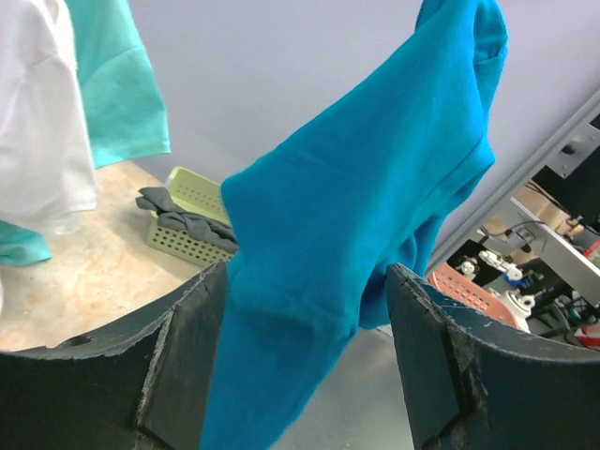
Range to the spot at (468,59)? Maybe 0.156 m.
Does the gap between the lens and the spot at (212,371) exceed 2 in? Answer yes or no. Yes.
